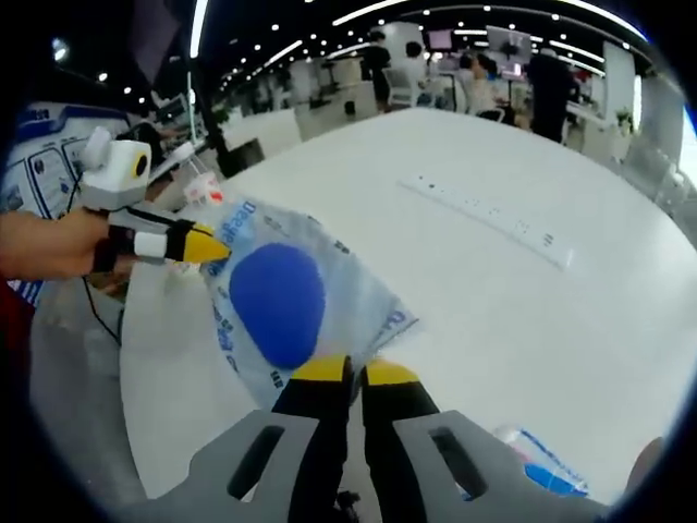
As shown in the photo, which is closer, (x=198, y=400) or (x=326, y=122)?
(x=198, y=400)

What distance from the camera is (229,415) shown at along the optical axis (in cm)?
15.0

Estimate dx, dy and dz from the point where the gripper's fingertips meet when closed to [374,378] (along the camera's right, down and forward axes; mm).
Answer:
(-3, -4, -39)

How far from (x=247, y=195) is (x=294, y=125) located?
1723 mm

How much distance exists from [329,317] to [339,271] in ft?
0.106

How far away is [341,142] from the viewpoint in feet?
1.987

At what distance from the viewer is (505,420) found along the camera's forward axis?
11.3 centimetres

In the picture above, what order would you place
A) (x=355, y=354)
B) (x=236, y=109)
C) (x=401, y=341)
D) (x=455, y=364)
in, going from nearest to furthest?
(x=355, y=354)
(x=455, y=364)
(x=401, y=341)
(x=236, y=109)

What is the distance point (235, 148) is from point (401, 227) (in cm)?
191.9

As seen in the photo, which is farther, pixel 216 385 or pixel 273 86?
pixel 273 86

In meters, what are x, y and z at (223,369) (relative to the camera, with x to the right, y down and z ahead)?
(-0.130, 0.114, 0.185)

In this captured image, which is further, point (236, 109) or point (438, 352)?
point (236, 109)

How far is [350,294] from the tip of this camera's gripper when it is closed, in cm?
3.8

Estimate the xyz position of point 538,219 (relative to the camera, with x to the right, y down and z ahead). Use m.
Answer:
(0.267, -0.054, 0.252)

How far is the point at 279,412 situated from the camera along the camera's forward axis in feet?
0.201

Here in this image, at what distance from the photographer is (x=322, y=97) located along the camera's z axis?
4250mm

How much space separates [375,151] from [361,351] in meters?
0.481

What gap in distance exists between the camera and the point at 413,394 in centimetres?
7.4

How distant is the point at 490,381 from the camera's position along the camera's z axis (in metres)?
0.139

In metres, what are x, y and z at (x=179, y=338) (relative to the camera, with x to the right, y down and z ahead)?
(-0.222, 0.104, 0.219)

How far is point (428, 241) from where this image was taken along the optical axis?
0.861 ft

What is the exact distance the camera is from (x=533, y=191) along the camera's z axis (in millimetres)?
302

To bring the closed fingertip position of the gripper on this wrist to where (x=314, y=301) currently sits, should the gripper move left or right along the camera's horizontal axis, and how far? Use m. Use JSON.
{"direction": "left", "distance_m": 0.037}

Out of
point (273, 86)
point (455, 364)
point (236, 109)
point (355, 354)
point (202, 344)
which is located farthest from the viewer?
point (273, 86)

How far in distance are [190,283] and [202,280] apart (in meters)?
0.027

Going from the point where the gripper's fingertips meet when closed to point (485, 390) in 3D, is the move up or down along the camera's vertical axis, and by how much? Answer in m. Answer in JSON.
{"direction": "down", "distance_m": 0.049}

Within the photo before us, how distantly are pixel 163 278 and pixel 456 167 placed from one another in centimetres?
58.7
